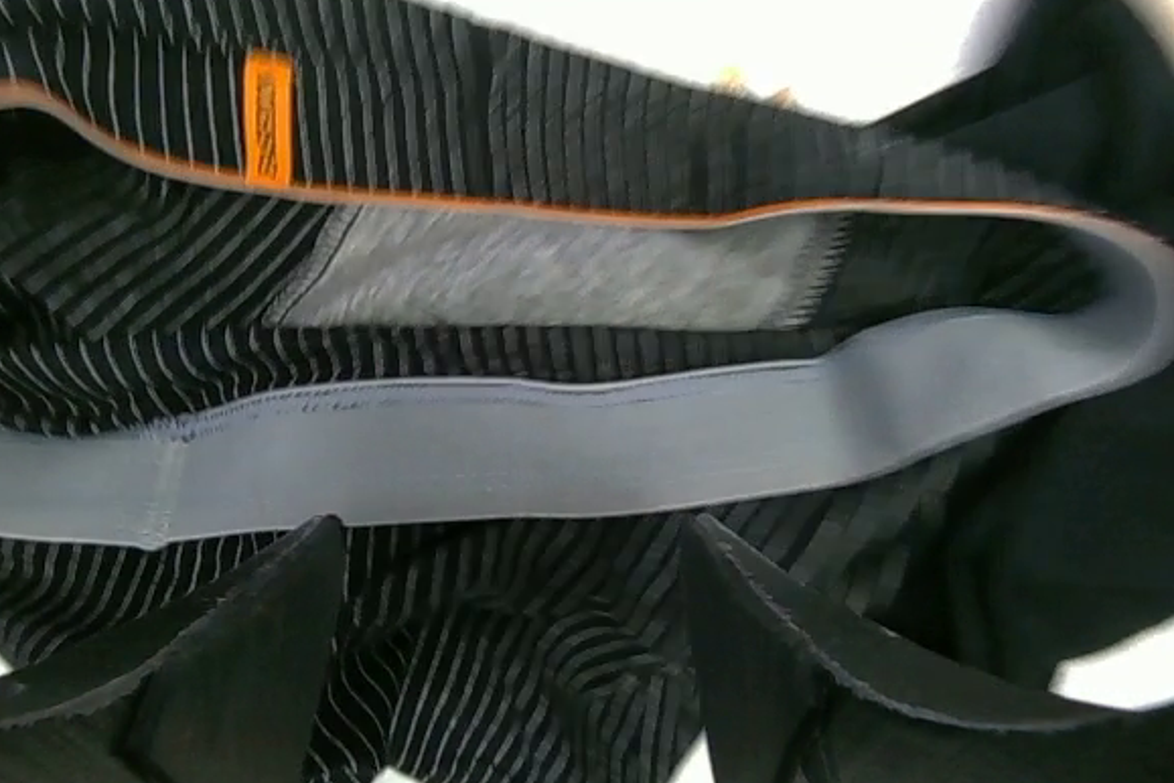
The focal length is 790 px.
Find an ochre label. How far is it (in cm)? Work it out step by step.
Pixel: (268, 72)
Endpoints: (268, 53), (268, 185)
Size in the image = 185 − 53 = 132 px
Real size ≈ 2.3 cm
Depth = focal length × real size / size in the image = 790 × 2.3 / 132 = 13.8 cm
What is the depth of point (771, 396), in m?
0.180
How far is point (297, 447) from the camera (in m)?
0.167
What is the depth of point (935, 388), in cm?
17.5
